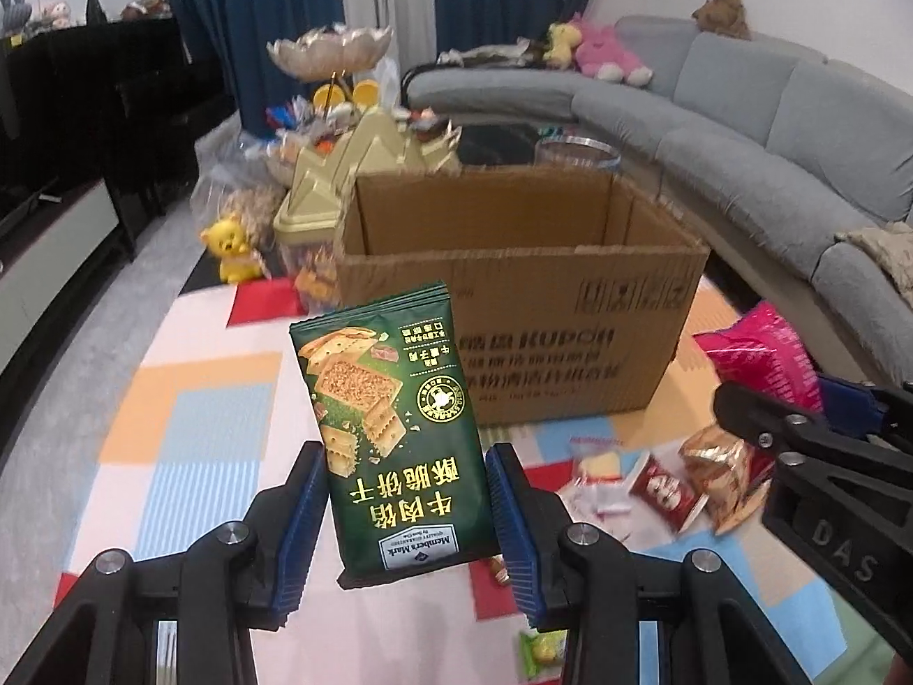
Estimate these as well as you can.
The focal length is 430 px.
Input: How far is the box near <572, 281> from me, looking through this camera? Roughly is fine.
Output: 225 mm
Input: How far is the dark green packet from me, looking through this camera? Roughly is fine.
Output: 124 mm
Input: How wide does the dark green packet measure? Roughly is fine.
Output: 42 mm
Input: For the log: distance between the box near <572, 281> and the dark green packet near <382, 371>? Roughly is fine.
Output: 148 mm
